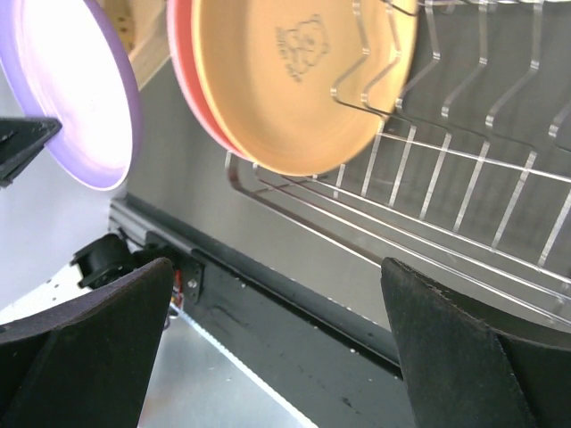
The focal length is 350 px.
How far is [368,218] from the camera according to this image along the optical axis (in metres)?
0.360

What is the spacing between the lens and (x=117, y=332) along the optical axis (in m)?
0.098

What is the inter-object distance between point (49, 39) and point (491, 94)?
38.5 cm

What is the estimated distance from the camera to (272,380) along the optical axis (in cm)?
46.5

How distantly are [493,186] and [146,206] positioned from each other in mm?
625

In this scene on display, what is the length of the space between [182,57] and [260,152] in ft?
0.263

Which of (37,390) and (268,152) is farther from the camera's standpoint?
(268,152)

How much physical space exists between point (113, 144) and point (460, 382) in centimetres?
34.1

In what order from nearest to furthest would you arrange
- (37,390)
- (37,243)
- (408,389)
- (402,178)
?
(37,390), (408,389), (402,178), (37,243)

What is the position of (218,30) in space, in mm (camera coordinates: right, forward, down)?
(-42, 216, -116)

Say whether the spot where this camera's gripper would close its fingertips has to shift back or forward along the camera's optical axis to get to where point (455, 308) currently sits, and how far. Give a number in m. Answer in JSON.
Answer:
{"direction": "back", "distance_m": 0.059}

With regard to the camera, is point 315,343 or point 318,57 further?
point 315,343

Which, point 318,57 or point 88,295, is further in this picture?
point 318,57

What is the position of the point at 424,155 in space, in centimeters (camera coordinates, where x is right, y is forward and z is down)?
(12.6, 31.6, -5.6)

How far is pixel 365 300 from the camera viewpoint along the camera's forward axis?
369 millimetres

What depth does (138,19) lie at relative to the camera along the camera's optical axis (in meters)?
0.678

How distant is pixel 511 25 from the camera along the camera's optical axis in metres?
0.265

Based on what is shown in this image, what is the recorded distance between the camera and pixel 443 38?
29.9cm

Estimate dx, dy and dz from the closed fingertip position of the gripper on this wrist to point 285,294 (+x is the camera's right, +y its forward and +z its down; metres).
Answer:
(0.003, 0.320, 0.084)

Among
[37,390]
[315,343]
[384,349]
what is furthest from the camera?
[315,343]

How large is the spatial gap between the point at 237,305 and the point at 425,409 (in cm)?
43.0

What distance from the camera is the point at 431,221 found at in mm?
316

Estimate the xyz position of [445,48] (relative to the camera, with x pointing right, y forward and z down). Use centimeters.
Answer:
(13.8, 29.8, -14.5)

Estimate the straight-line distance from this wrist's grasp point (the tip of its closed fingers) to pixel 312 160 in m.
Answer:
0.153

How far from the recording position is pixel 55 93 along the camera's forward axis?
35.2 centimetres

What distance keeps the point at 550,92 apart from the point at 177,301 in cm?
59.7

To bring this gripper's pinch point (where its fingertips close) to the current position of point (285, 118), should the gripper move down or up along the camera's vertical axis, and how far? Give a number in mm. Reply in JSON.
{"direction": "up", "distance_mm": 97}
